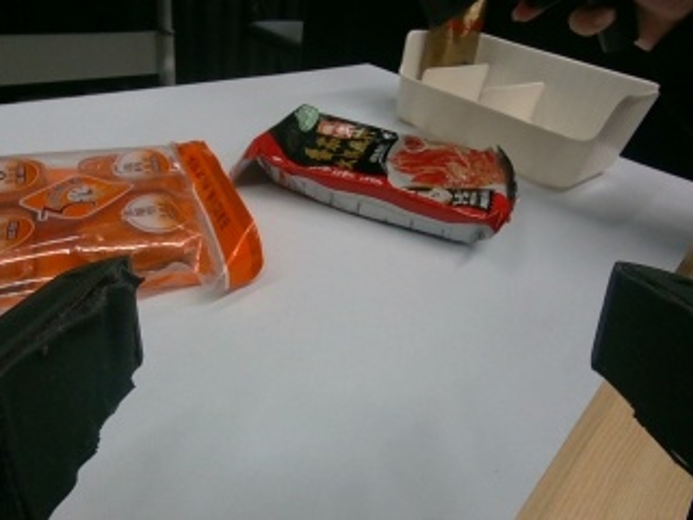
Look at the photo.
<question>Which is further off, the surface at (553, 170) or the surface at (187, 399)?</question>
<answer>surface at (553, 170)</answer>
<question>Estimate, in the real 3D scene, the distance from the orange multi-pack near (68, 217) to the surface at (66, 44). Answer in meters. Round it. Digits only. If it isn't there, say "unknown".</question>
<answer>1.62</answer>
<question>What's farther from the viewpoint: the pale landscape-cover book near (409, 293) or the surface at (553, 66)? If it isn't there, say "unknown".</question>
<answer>unknown</answer>
